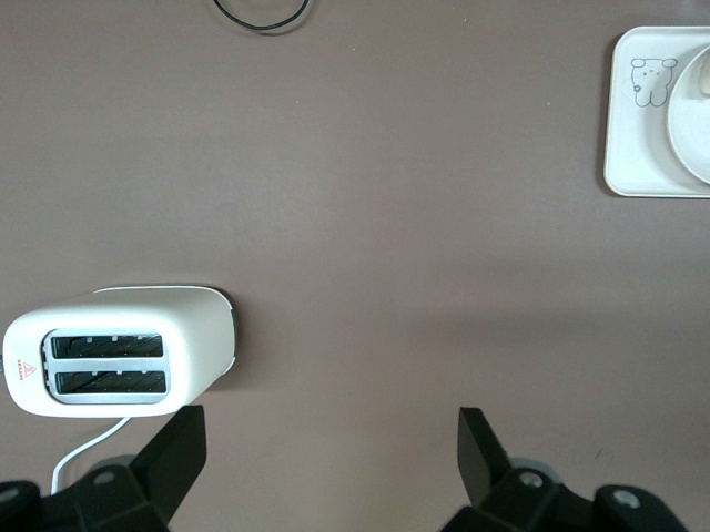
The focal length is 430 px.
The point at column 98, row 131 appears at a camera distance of 23.8 inches.
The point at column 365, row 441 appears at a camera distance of 25.1 inches.
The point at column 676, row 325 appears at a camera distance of 23.9 inches.
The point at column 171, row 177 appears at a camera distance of 24.0 inches.
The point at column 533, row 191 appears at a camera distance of 23.4 inches.
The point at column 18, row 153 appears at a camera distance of 24.1 inches.
